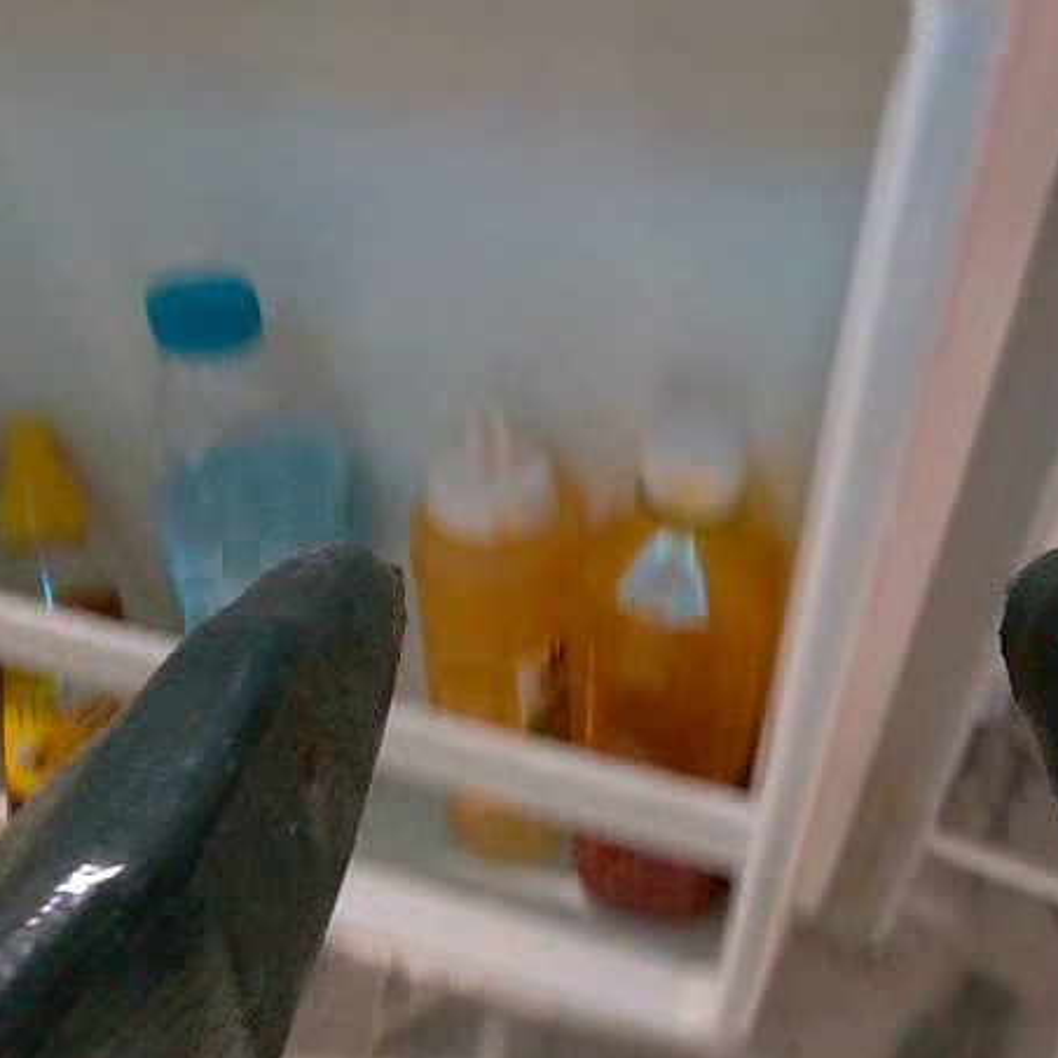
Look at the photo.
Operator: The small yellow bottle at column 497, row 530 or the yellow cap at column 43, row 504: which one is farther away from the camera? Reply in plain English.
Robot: In this photo, of the small yellow bottle at column 497, row 530 and the yellow cap at column 43, row 504, the more distant one is the yellow cap.
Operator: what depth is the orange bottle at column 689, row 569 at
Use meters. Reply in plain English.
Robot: The range from the camera to the orange bottle at column 689, row 569 is 0.265 m.
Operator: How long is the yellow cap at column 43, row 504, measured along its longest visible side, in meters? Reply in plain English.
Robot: Based on the photo, the length of the yellow cap at column 43, row 504 is estimated at 0.048 m.
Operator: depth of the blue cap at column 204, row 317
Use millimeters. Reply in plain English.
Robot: The depth of the blue cap at column 204, row 317 is 275 mm.
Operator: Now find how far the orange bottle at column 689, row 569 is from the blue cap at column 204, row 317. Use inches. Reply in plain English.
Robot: Measured point to point, the blue cap at column 204, row 317 and the orange bottle at column 689, row 569 are 6.2 in apart.
